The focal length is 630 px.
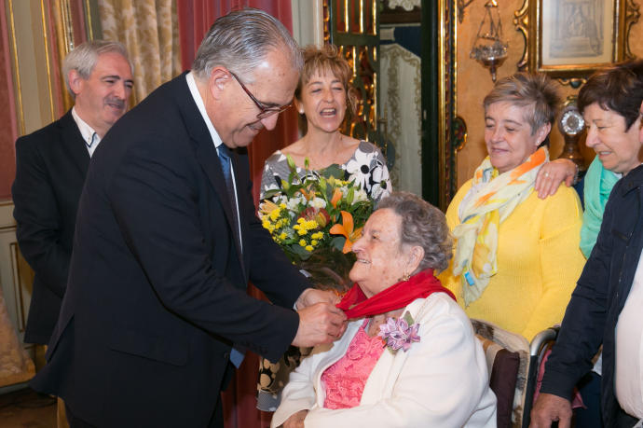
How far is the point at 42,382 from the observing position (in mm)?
1844

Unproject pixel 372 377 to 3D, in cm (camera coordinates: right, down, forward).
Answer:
(15, 49, 189)

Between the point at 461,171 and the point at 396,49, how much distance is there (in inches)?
63.1

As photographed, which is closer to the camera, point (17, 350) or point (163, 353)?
point (163, 353)

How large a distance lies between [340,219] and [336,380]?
69 cm

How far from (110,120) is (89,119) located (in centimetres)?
9

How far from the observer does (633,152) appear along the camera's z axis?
2.21 metres

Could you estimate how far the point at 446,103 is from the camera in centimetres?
577

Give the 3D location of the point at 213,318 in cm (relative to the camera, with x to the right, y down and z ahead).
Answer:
(-29, 28, 169)

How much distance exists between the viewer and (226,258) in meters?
1.84

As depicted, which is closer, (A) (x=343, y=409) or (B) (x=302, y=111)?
(A) (x=343, y=409)

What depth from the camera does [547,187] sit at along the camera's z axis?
2.37 m

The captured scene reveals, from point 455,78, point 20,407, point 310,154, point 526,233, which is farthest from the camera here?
point 455,78

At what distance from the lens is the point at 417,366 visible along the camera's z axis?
1.80 m

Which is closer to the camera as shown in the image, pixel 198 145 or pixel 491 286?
pixel 198 145

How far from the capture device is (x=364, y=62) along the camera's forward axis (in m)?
4.38

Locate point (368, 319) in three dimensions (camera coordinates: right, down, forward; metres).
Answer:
(0.16, 0.36, 2.12)

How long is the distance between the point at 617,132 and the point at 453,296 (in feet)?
2.76

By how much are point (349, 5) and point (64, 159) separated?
236 cm

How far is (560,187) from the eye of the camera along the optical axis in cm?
239

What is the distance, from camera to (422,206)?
2074 millimetres

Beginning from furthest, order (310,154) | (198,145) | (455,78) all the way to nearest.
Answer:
(455,78) > (310,154) > (198,145)

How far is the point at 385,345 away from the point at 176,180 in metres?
0.82
